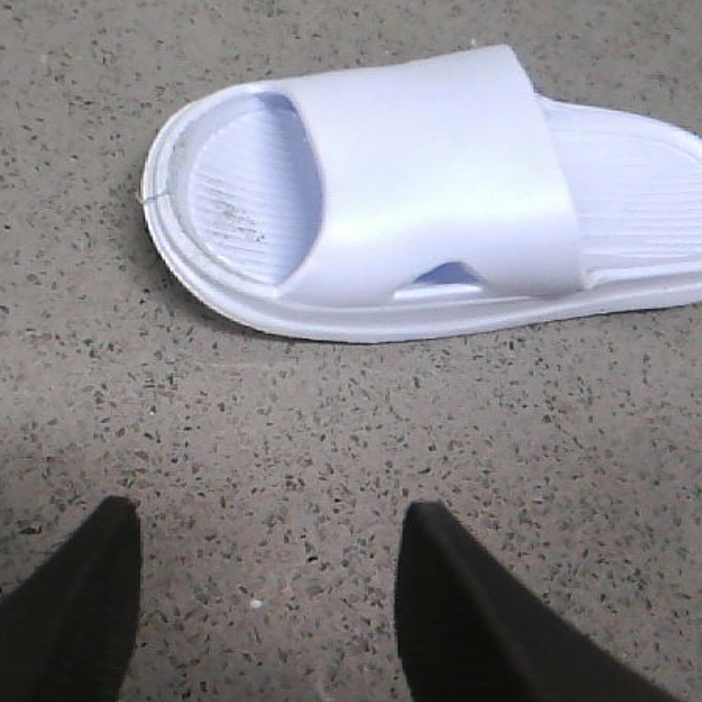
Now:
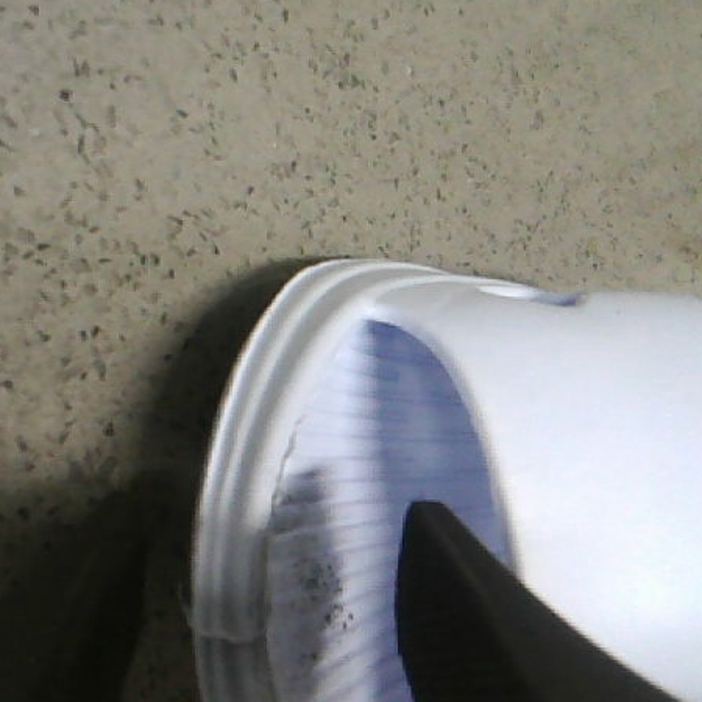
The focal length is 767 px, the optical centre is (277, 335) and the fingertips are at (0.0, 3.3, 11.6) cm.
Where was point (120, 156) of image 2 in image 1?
[125, 63]
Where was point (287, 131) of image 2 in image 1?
[231, 42]
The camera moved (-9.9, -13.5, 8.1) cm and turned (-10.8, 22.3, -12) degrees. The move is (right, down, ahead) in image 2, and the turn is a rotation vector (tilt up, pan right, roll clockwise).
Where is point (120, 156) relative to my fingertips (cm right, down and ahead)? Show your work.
In image 1: (125, 63)
Lens distortion: small
Without the rotation = (125, 63) rotated by (10.8, -22.3, 12) degrees = (-165, -250)
Parallax in y = -250 - 156 = -406 px
Pixels from centre = -250 - 335 = -585 px
Depth = (focal length * move down - pixels from centre * move ahead) / parallax = (767 * (-13.5) - (-585) * 8.1) / (-406) = (-10354.5 - (-4738.5)) / (-406) = -5616 / (-406) = 13.8 cm
Right of the camera = (x - centre x) * depth / focal length = (120 - 277) * 13.8 / 767 = -2.8 cm
Down from the camera = (y - centre y) * depth / focal length = (156 - 335) * 13.8 / 767 = -3.2 cm
Offset = (right, down, depth) - fingertips = (-2.8, -3.2, 13.8) - (0.0, 3.3, 11.6) = (-2.8, -6.5, 2.2) cm
Between the fingers? no
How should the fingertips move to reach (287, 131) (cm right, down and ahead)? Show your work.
In image 1: (231, 42)
Lens distortion: small
Without the rotation = (231, 42) rotated by (10.8, -22.3, 12) degrees = (-17, -218)
Parallax in y = -218 - 131 = -349 px
Pixels from centre = -218 - 335 = -553 px
Depth = (focal length * move down - pixels from centre * move ahead) / parallax = (767 * (-13.5) - (-553) * 8.1) / (-349) = (-10354.5 - (-4479.3)) / (-349) = -5875.2 / (-349) = 16.8 cm
Right of the camera = (x - centre x) * depth / focal length = (287 - 277) * 16.8 / 767 = 0.2 cm
Down from the camera = (y - centre y) * depth / focal length = (131 - 335) * 16.8 / 767 = -4.5 cm
Offset = (right, down, depth) - fingertips = (0.2, -4.5, 16.8) - (0.0, 3.3, 11.6) = (0.2, -7.8, 5.2) cm
Between the fingers? no
